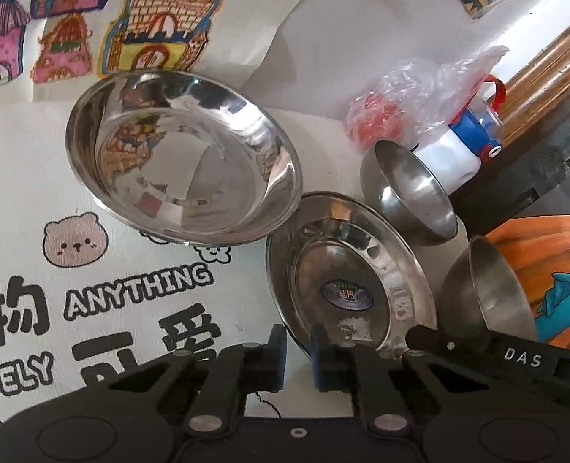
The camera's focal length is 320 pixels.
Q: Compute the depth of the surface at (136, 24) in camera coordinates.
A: around 0.175 meters
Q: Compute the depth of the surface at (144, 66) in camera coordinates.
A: around 0.207 meters
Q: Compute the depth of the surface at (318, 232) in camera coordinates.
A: around 0.243 meters
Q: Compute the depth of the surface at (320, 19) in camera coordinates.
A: around 0.250 meters
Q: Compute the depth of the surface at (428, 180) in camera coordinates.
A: around 0.342 meters
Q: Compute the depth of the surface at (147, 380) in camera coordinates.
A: around 0.075 meters
